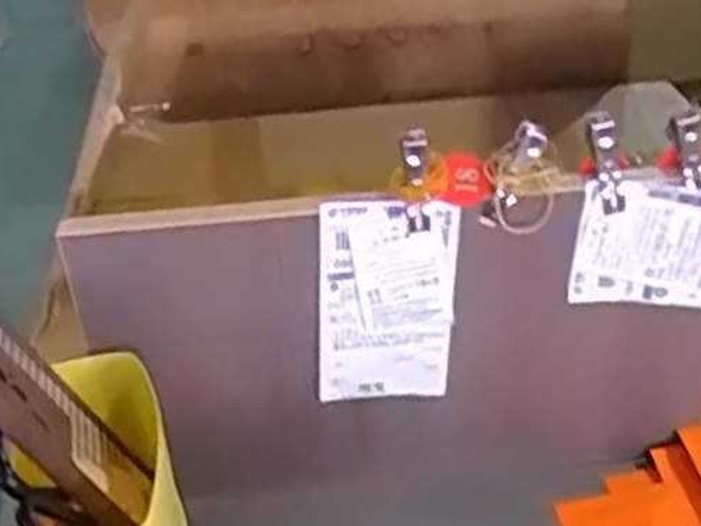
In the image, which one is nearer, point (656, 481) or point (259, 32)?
point (656, 481)

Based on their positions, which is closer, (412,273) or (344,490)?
(412,273)

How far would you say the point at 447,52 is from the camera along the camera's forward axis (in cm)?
95.2

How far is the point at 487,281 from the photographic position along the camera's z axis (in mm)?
560

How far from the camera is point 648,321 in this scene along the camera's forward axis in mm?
576

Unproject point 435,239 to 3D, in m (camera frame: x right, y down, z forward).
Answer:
(0.047, -0.013, 0.546)

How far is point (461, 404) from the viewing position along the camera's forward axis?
23.65 inches

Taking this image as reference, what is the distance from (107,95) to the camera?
0.573 metres

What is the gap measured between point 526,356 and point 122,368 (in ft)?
0.766

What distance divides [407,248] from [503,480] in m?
0.170

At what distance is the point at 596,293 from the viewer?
1.857 ft

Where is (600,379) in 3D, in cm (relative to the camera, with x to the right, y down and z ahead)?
(15.0, 7.0, 59.3)

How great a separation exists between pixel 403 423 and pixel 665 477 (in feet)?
0.541

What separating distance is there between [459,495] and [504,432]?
5.1cm

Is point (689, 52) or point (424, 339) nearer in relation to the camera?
point (424, 339)

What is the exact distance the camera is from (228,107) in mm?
1022

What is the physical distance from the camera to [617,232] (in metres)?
0.546

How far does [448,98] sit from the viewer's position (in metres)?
0.954

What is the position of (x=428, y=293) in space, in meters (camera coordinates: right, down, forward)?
(0.044, 0.017, 0.563)

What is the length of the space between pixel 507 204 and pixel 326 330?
0.127 metres

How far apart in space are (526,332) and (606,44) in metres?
0.457

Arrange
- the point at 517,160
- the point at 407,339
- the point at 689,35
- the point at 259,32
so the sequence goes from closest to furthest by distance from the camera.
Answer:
the point at 517,160
the point at 407,339
the point at 259,32
the point at 689,35

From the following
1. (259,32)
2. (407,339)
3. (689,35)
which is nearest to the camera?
(407,339)
